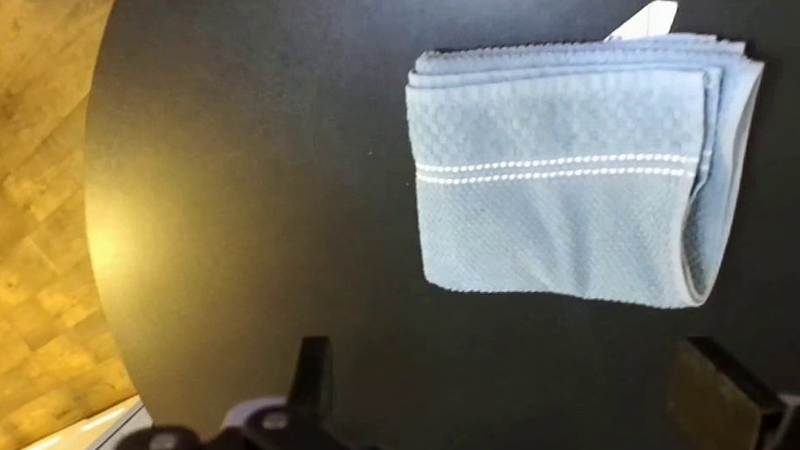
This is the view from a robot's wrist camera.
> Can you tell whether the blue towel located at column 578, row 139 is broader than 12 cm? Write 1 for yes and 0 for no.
1
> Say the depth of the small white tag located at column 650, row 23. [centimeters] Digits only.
39.3
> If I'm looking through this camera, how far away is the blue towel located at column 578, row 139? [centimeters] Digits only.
41.7
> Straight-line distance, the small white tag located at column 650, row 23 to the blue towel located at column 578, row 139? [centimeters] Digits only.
8.0
